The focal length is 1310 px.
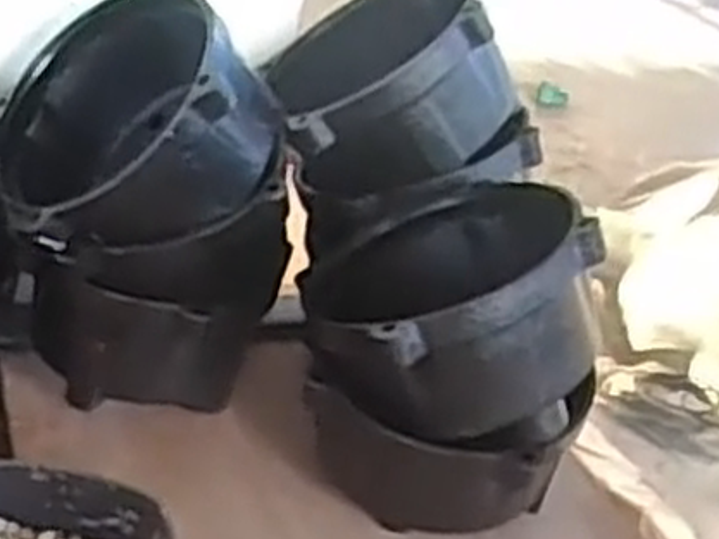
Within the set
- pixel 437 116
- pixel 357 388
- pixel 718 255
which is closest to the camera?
pixel 357 388

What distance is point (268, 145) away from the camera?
1.956 feet

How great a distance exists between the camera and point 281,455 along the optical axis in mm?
655

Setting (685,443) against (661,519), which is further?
(685,443)

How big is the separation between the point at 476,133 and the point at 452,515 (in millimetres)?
185

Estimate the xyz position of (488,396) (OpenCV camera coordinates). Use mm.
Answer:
(53, 53, 545)

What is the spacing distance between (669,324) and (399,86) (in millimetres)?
1212

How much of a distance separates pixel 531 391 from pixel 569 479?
12.4 centimetres

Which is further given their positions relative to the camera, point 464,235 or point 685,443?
point 685,443

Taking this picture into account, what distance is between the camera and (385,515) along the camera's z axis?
61.5 cm

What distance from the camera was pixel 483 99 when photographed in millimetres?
643

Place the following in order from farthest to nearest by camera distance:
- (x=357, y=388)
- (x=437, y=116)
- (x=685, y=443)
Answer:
(x=685, y=443) → (x=437, y=116) → (x=357, y=388)

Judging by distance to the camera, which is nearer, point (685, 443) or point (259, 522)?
point (259, 522)

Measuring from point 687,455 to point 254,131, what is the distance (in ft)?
3.386

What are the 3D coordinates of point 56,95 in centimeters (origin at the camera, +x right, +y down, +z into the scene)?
(-14.9, -8.6, 63.8)

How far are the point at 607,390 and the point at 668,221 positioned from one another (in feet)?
1.042

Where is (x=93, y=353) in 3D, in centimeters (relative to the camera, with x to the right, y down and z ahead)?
(-12.9, 4.1, 63.2)

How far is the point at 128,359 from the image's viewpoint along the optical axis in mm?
628

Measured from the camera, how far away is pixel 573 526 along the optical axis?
62.8cm

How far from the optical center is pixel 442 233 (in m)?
0.638

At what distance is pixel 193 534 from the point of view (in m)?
0.584

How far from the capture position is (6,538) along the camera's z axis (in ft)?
1.725

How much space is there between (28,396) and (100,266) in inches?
4.63
